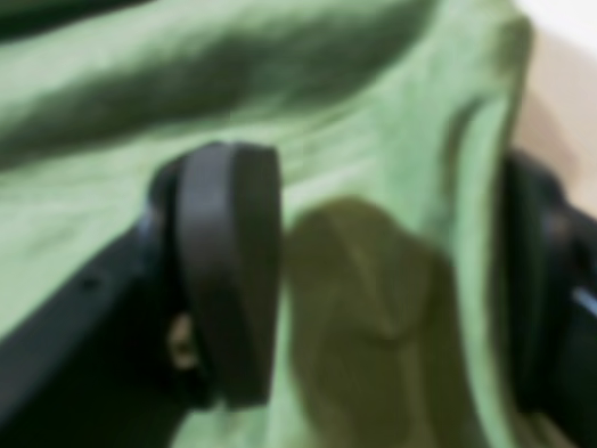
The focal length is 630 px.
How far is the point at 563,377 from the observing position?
0.085 metres

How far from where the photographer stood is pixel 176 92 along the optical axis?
0.405ft

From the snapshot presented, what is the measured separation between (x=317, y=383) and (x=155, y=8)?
0.079 meters

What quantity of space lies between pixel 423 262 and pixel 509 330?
0.018m

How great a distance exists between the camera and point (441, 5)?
10.7cm

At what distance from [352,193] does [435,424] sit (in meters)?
0.042

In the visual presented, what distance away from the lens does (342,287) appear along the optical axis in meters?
0.107

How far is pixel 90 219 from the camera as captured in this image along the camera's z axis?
5.06 inches

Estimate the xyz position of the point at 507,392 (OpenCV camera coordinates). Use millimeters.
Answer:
(32, 26, 91)

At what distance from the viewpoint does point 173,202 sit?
8.8 cm

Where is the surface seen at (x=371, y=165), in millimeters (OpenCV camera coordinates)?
(14, -10, 112)

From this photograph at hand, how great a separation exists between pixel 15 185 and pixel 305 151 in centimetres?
6.2

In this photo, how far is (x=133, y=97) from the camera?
0.412 ft

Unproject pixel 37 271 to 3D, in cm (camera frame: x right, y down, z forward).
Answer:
(-5.0, 0.9, 13.0)

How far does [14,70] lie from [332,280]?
8.0cm

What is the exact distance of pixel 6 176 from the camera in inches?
5.37

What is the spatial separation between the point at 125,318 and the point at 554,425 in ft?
0.209

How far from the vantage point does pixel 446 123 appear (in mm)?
100
